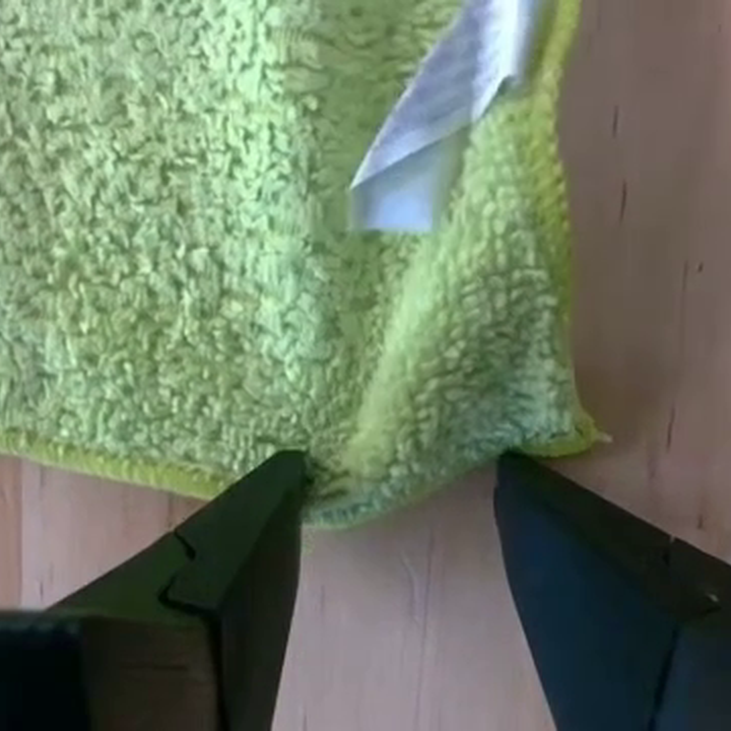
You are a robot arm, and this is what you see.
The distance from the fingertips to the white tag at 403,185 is 4.8 cm.
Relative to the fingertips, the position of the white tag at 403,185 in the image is higher.
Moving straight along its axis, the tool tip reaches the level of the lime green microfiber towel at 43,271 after 0.7 cm.
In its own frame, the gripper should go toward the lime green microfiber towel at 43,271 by 5.9 cm left and 3.5 cm up.
